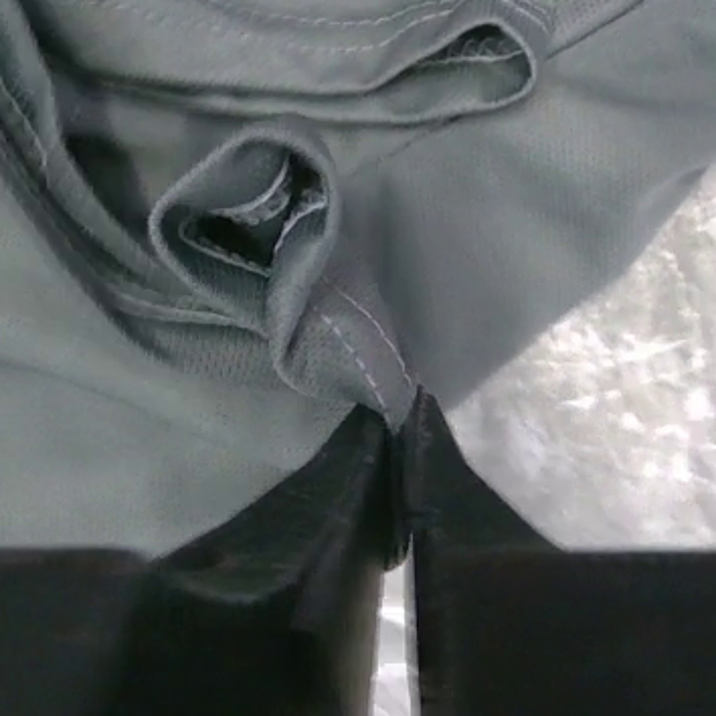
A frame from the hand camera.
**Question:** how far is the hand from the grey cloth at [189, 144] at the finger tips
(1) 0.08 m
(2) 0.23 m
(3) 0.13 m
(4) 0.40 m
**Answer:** (1) 0.08 m

